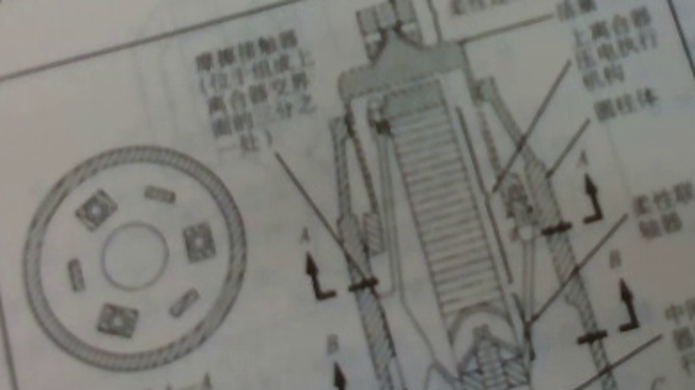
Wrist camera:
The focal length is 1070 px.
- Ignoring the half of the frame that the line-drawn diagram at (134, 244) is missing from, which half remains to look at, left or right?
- left
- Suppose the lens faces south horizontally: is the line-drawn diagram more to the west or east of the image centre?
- east
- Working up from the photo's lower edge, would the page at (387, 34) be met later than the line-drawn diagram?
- yes
